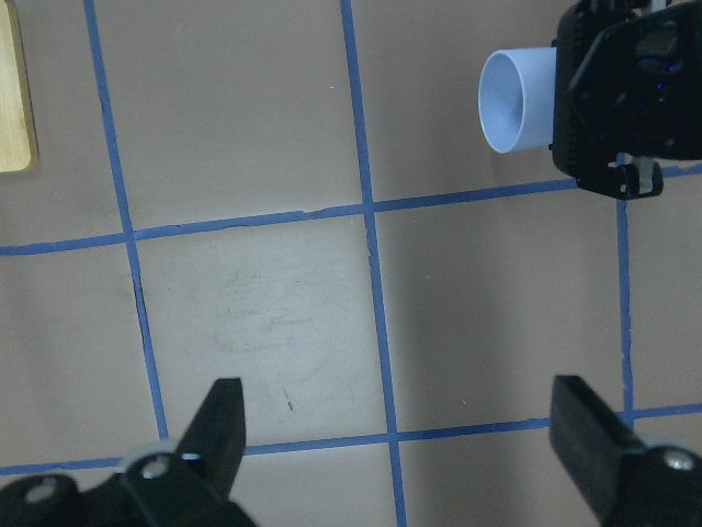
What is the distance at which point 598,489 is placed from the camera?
114mm

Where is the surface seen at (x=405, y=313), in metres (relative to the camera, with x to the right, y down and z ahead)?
(0.045, 0.051, 0.508)

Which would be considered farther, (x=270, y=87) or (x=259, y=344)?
(x=259, y=344)

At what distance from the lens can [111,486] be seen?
3.86 inches

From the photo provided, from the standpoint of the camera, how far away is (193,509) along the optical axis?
0.266ft

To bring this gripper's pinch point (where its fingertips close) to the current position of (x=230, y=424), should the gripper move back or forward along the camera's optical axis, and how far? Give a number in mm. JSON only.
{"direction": "back", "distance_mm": 29}

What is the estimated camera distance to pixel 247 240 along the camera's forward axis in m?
0.50

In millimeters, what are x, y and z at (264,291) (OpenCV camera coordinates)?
(-94, 29, 509)

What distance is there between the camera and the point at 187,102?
482 mm

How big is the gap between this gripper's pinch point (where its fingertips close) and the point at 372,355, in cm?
36.1

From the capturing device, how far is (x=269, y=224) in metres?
0.50

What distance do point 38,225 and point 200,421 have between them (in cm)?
48.3

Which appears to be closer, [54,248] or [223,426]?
[223,426]

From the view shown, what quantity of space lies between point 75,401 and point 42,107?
297 millimetres

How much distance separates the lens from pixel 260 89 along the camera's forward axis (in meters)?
0.48

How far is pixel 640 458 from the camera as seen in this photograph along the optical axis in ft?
0.34

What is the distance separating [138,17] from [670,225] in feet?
1.75

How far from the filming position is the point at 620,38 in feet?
0.84

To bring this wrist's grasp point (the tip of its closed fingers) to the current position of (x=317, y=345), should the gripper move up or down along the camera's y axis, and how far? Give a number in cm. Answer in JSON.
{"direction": "down", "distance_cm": 4.5}

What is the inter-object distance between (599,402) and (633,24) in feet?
0.69

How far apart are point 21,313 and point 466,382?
457 millimetres

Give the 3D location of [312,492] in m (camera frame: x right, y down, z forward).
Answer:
(-0.051, 0.243, 0.541)

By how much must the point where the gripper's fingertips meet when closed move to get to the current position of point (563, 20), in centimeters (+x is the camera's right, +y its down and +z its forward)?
(11.8, -19.3, 16.8)

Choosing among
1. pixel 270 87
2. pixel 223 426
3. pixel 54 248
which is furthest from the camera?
pixel 54 248

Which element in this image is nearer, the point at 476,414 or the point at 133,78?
the point at 133,78

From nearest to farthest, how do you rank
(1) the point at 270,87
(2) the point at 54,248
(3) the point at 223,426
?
(3) the point at 223,426 < (1) the point at 270,87 < (2) the point at 54,248

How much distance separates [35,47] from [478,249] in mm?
460
